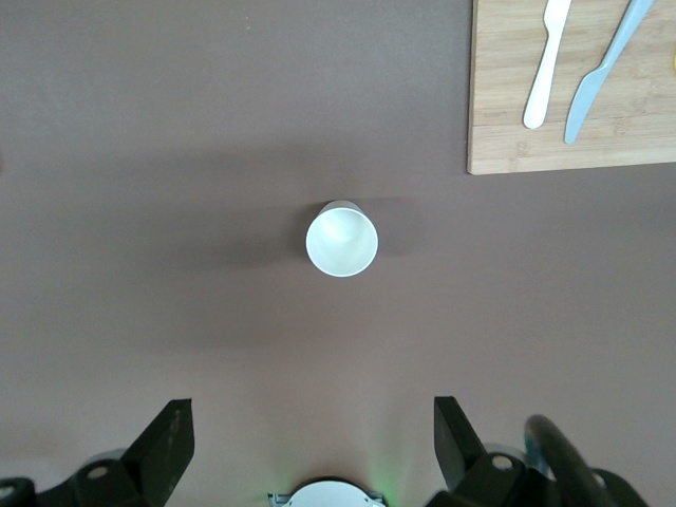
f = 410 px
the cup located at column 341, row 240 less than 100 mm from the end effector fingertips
No.
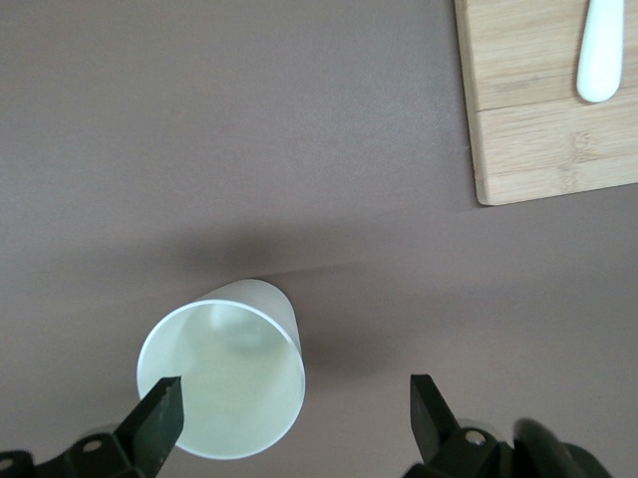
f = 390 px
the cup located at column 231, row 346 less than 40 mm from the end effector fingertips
No.
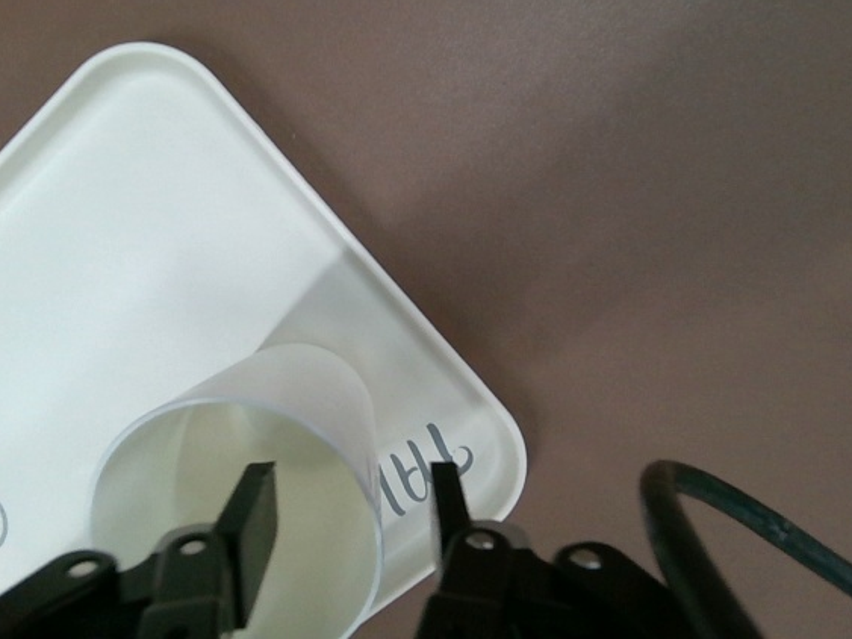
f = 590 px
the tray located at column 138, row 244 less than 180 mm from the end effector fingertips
Yes.
